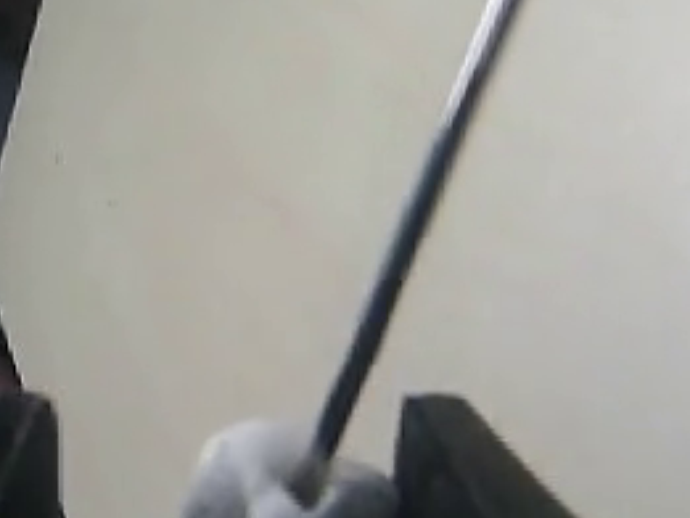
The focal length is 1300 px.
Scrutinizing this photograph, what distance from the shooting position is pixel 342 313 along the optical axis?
1.299ft

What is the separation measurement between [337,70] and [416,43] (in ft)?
0.151

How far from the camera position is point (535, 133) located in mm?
322

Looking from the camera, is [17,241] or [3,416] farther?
[17,241]

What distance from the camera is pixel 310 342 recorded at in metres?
0.411

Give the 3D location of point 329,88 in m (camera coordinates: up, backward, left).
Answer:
(0.055, -0.420, 0.005)

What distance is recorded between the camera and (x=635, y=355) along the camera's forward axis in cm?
28.5

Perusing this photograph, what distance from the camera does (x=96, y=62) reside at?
2.105ft

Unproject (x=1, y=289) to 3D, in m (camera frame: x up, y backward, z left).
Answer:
(-0.018, -0.739, 0.197)

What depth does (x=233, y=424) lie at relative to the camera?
453 mm

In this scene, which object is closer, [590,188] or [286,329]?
[590,188]

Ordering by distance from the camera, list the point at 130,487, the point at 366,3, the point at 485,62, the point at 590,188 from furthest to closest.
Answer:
1. the point at 130,487
2. the point at 366,3
3. the point at 485,62
4. the point at 590,188

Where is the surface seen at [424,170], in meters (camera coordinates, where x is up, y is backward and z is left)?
(0.025, -0.364, -0.022)

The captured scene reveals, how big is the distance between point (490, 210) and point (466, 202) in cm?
1.1

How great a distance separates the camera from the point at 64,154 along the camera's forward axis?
0.666m

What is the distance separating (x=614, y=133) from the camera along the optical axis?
0.976 ft

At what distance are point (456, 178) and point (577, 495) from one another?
0.305 feet

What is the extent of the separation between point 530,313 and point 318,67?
145 millimetres

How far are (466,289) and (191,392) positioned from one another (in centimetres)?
17.6

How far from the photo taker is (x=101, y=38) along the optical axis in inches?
25.12

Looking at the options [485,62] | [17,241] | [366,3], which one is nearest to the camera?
[485,62]

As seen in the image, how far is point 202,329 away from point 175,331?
26 mm

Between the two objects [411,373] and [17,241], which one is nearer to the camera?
[411,373]
